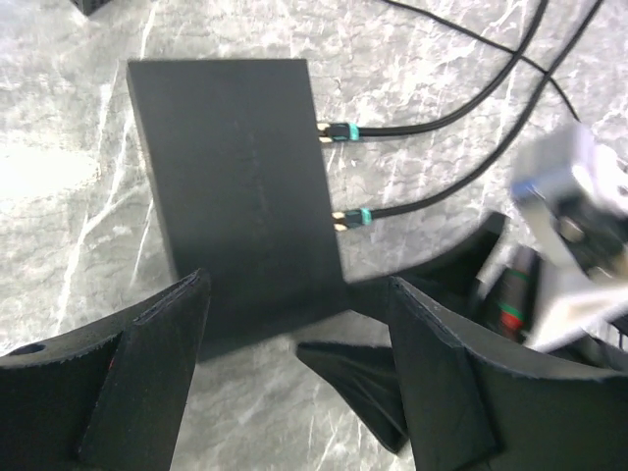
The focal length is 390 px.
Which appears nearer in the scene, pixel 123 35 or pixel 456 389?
pixel 456 389

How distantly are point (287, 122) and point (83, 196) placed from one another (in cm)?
11.6

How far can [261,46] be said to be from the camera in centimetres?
24.0

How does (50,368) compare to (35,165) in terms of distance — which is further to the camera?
(35,165)

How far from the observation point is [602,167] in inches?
4.51

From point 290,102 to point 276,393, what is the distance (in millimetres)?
184

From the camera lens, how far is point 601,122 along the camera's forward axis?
1.427ft

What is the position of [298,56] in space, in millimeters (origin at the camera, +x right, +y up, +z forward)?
(-9, 120, 253)

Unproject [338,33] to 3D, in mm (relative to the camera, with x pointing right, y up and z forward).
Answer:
(18, 143, 267)

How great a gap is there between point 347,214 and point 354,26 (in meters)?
0.135

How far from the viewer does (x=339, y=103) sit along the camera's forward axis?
269mm

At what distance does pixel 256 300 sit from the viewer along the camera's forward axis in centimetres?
21.8

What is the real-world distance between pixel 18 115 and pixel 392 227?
0.236 metres

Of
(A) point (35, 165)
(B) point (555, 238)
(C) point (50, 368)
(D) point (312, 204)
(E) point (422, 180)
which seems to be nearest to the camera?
(C) point (50, 368)

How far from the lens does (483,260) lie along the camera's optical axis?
19.7cm

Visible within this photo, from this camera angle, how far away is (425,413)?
0.329ft

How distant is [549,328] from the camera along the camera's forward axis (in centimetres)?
14.9

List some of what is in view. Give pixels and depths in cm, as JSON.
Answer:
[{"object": "grey marbled tabletop", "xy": [40, 168], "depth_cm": 18.8}]
